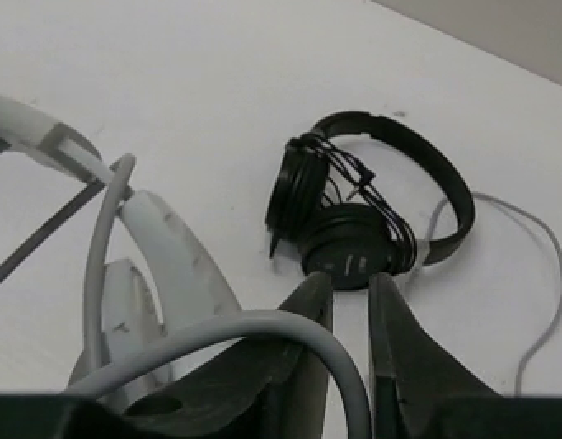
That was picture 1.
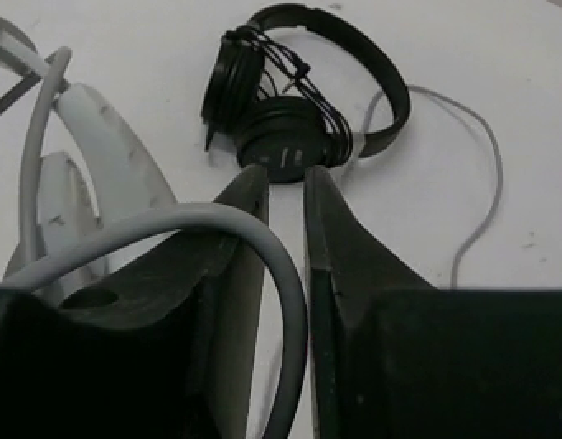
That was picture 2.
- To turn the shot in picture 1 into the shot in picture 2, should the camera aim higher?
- no
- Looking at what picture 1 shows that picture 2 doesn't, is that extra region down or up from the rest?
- up
